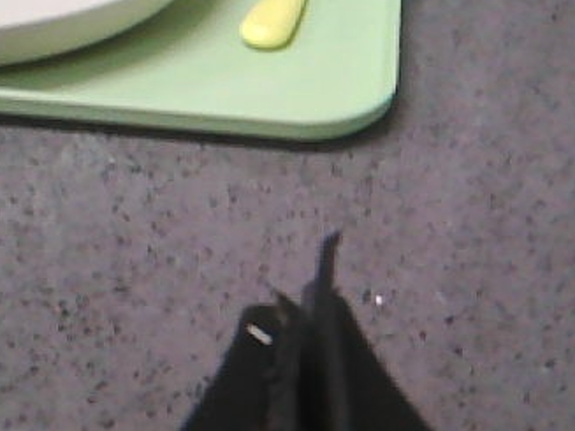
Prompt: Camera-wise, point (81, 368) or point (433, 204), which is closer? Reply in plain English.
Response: That would be point (81, 368).

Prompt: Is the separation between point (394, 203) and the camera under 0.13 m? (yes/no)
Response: No

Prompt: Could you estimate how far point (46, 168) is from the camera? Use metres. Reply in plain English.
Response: It's about 0.298 m away.

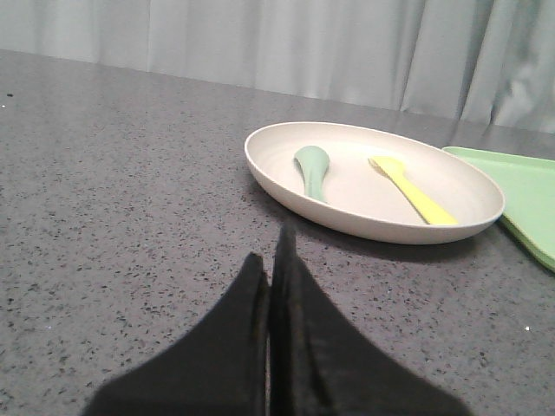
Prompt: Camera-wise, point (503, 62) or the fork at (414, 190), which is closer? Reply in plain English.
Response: That would be the fork at (414, 190).

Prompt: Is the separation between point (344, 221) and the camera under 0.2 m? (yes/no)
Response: No

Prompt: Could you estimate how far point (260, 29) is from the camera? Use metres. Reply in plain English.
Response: It's about 0.710 m away.

